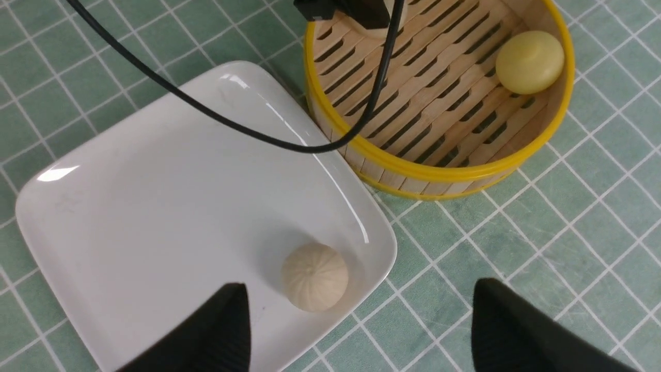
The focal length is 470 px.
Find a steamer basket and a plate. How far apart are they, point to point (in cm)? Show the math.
Steamer basket: pixel (455, 130), depth ~ 40.9 cm
Plate: pixel (173, 211), depth ~ 39.9 cm
Difference in the image plane ~ 25.2 cm
Depth difference = 40.9 - 39.9 = 1.0 cm
Straight-line distance = sqrt(difference in the image plane**2 + depth difference**2) = sqrt(25.2**2 + 1.0**2) = 25.2 cm
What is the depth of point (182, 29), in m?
0.457
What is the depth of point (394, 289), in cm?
39.2
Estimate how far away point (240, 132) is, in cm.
42.1
